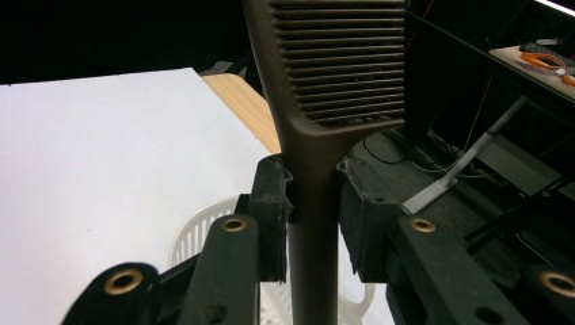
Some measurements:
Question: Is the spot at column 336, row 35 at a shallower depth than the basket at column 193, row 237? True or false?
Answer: true

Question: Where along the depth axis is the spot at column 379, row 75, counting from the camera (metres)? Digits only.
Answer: 0.08

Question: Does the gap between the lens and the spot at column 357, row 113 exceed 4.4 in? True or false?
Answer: false

